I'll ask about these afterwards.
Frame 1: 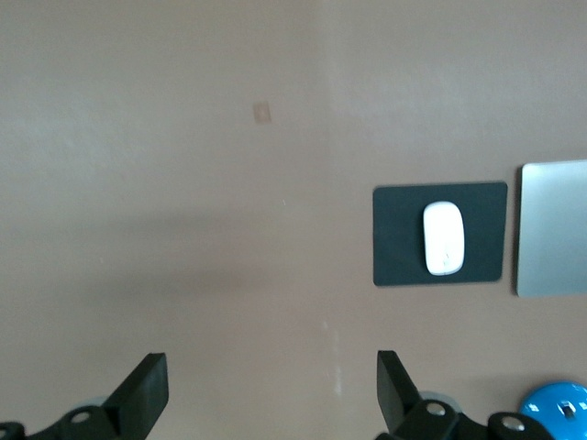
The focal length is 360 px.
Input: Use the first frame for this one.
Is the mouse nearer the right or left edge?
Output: Right.
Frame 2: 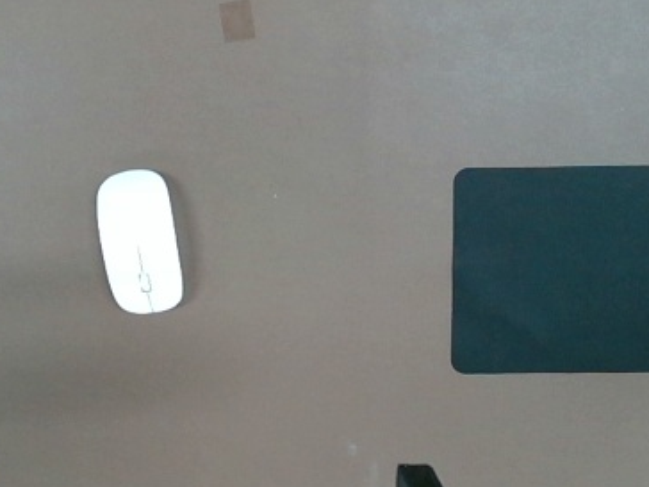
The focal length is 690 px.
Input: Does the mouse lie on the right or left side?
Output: Left.
